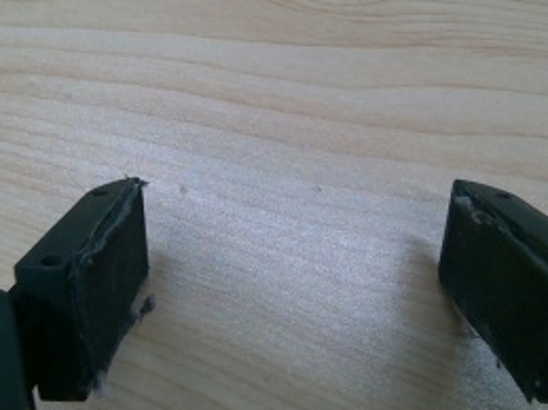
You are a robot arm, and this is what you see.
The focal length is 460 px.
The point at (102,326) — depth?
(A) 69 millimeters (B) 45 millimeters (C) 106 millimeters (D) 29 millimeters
A

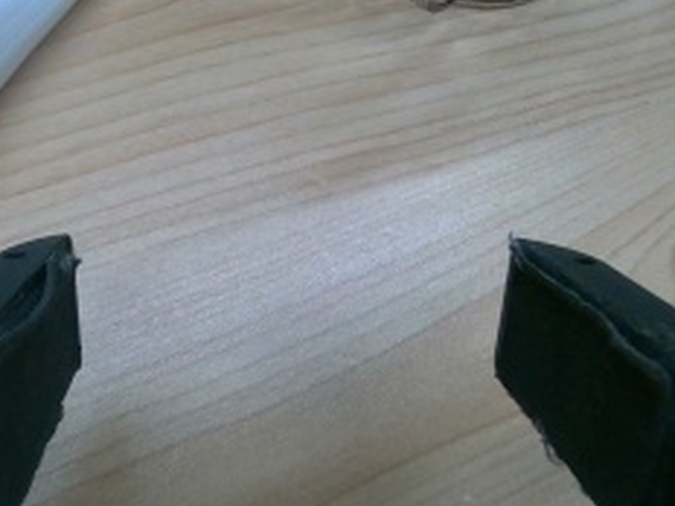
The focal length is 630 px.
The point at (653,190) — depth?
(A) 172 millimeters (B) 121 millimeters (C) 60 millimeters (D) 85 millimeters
A

